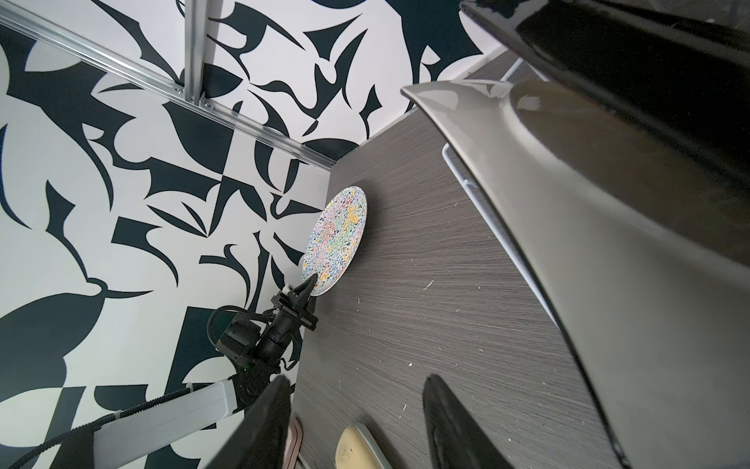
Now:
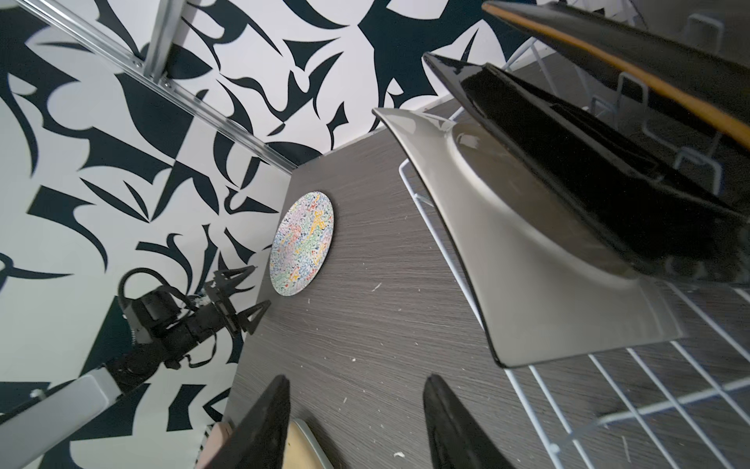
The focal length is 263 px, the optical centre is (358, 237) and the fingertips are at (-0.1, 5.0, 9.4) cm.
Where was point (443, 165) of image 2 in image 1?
[498, 142]
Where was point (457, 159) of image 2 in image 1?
[517, 131]
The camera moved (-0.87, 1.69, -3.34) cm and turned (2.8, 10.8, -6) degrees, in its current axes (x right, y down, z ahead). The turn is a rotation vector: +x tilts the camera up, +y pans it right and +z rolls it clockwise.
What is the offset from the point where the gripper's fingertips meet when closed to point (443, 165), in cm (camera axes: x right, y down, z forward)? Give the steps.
Match in image 1: (498, 142)
Lens distortion: small
With the camera's turn undone = (498, 142) rotated by (-2.8, -10.8, 6) degrees = (446, 174)
Parallax in y = 174 - 165 = 9 px, too small to triangulate
Depth by eye ≈ 16.2 cm
Right of the camera ≈ 5.3 cm
Down from the camera ≈ -4.1 cm
From the fingertips = (right, down, depth) - fingertips = (5.3, -4.1, 16.2) - (-0.1, 5.0, 9.4) = (5.4, -9.1, 6.8) cm
Would closing now pinch that exact spot? no
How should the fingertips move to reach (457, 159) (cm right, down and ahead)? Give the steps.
Match in image 1: (517, 131)
Lens distortion: small
With the camera's turn undone = (517, 131) rotated by (-2.8, -10.8, 6) degrees = (462, 167)
Parallax in y = 167 - 159 = 8 px, too small to triangulate
Depth by eye ≈ 16.4 cm
Right of the camera ≈ 6.2 cm
Down from the camera ≈ -4.6 cm
From the fingertips = (right, down, depth) - fingertips = (6.2, -4.6, 16.4) - (-0.1, 5.0, 9.4) = (6.3, -9.6, 7.0) cm
Would closing now pinch that exact spot? no
